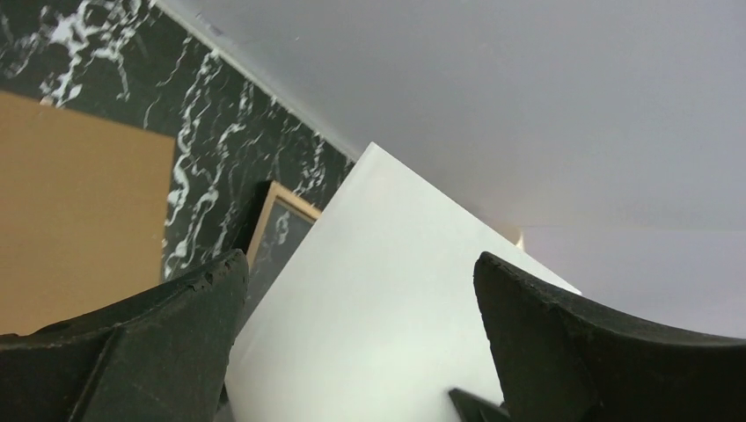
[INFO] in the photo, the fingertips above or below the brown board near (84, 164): below
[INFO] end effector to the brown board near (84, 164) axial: 19.0cm
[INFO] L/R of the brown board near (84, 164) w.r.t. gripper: left
